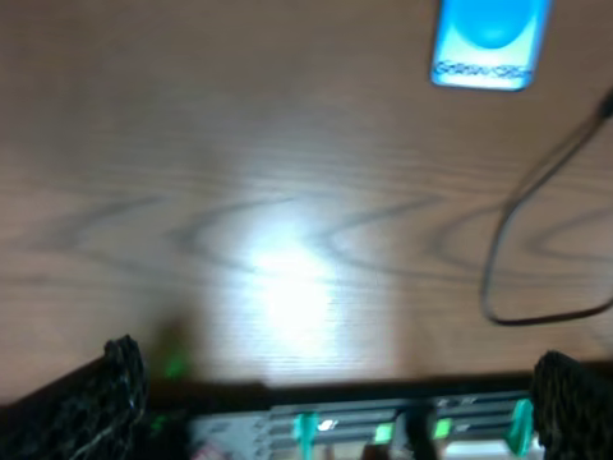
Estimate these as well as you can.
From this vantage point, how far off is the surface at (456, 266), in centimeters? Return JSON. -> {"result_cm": 36.6}
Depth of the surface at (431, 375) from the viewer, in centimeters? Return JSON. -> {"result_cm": 42.0}
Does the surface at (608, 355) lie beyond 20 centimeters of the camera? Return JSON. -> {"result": true}
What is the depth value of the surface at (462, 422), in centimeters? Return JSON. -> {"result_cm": 43.7}
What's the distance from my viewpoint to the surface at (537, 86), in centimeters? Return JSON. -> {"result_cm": 30.4}
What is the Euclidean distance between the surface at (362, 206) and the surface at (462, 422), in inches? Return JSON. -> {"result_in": 11.0}
